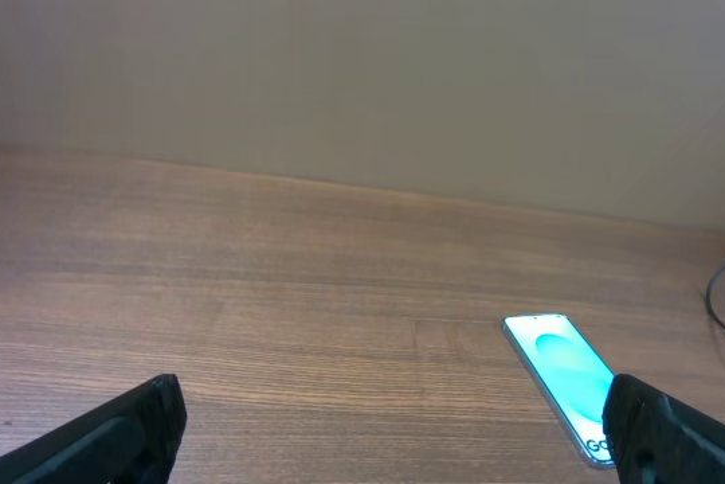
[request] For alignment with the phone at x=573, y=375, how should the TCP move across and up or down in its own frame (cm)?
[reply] Move the gripper 14.1 centimetres right and 17.8 centimetres down.
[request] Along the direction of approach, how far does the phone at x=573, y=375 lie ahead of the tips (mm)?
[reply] 197 millimetres.
